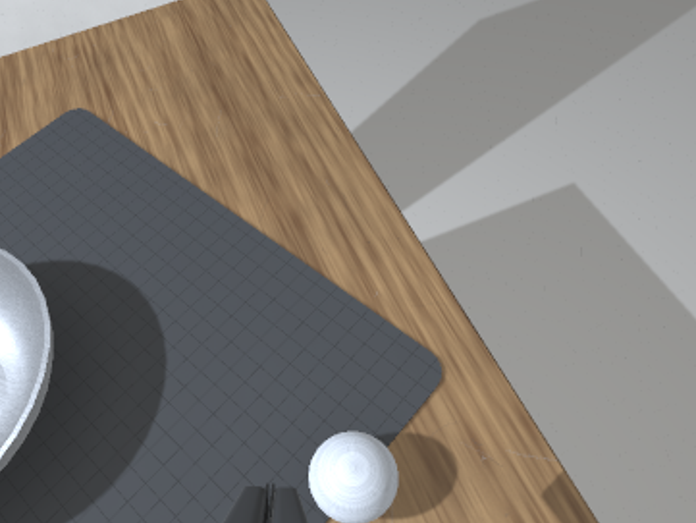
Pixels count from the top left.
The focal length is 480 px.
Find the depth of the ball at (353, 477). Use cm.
19.6

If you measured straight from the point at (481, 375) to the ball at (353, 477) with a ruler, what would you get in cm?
10.7

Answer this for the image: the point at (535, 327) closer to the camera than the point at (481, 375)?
no

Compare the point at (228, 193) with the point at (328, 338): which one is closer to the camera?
point at (328, 338)

